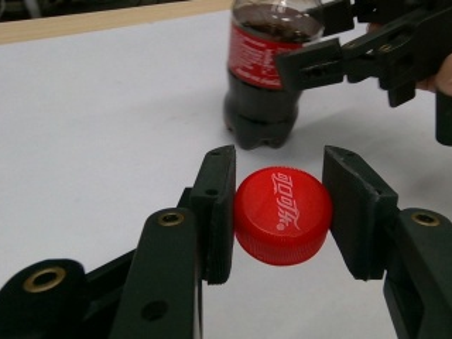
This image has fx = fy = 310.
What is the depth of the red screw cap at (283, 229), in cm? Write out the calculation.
Actual size ~ 3.0 cm
Endpoints: (283, 167), (283, 264)
Size in the image = 264 - 167 = 97 px
Distance = focal length * actual size / size in the image = 310 * 3.0 / 97 = 9.6 cm
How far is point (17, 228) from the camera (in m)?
0.186
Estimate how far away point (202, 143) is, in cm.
25.5
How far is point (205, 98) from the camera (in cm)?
29.5
